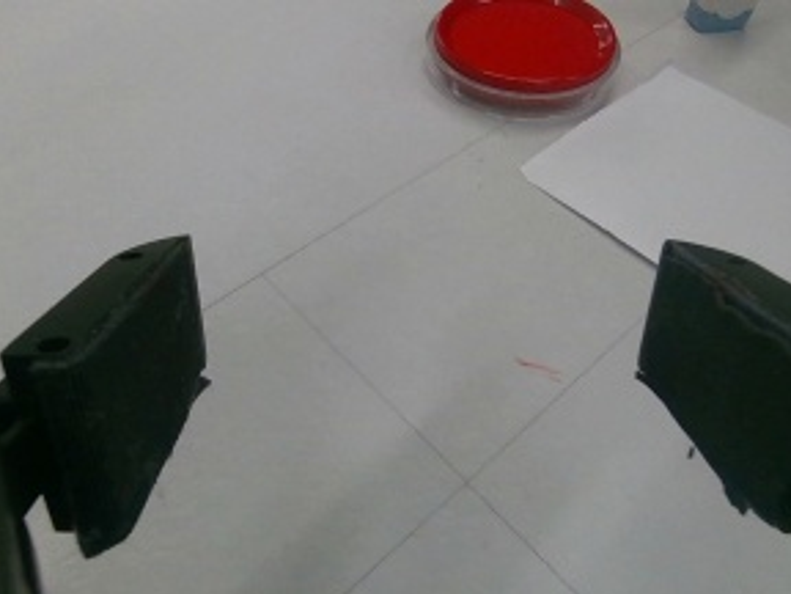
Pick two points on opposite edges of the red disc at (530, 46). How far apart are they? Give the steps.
True span: about 7.3 cm
Edges: (438, 46), (616, 46)
Apparent span = 616 - 438 = 178 px
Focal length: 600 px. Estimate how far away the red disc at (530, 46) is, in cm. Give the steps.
Depth = focal length * true span / apparent span = 600 * 7.3 / 178 = 24.6 cm
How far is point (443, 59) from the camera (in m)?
0.236
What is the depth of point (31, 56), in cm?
25.4
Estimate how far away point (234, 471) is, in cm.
14.9
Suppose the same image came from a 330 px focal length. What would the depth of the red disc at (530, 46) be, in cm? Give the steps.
Depth = focal length * true span / apparent span = 330 * 7.3 / 178 = 13.5 cm
